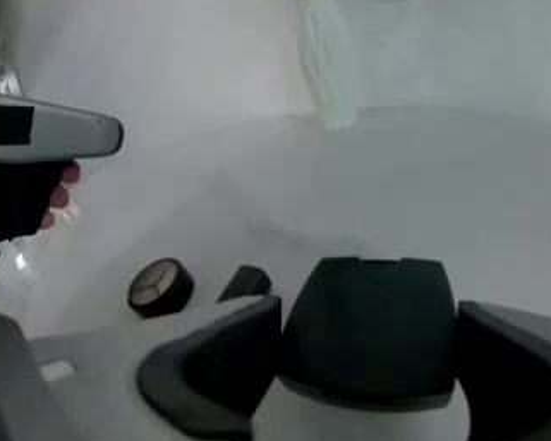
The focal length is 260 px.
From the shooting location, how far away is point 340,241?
190 millimetres

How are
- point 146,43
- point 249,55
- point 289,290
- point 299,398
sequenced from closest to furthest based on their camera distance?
point 299,398 → point 289,290 → point 249,55 → point 146,43

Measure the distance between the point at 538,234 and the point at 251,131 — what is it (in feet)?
1.588

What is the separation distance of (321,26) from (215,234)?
0.278m

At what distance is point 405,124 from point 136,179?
1.599ft

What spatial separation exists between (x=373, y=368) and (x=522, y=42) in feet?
1.428

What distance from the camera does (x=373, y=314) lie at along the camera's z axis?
103mm

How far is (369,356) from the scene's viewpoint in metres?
0.095

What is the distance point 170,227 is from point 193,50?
1.578 feet

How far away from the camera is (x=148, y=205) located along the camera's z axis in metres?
0.371

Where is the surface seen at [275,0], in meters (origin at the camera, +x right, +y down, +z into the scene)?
(-0.029, -0.384, 0.376)

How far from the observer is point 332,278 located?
4.70 inches

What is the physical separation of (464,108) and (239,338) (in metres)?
0.420

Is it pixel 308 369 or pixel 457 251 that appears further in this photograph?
pixel 457 251

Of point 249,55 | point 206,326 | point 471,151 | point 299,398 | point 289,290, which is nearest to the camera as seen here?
point 206,326

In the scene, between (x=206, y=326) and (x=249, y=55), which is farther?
(x=249, y=55)

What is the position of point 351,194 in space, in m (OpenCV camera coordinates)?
(0.068, -0.023, 0.230)

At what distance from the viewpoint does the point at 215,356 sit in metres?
0.085

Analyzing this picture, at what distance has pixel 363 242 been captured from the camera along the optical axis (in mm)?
180

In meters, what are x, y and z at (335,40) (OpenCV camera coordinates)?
(0.064, -0.235, 0.284)

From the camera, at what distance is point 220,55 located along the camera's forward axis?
520 mm

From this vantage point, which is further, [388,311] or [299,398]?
[299,398]

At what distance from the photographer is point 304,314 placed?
0.114 m
